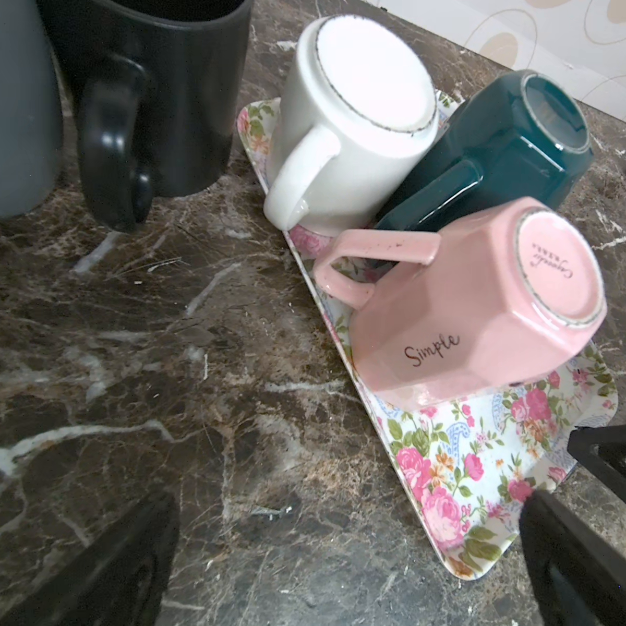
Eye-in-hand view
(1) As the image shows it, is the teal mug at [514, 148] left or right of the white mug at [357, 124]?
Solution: Right
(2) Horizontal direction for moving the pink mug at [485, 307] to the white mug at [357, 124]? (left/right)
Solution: Left
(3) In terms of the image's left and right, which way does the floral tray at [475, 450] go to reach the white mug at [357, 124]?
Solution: Left
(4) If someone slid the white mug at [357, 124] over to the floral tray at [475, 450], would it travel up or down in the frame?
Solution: Down
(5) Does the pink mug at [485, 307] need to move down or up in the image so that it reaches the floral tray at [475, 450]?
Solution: Down
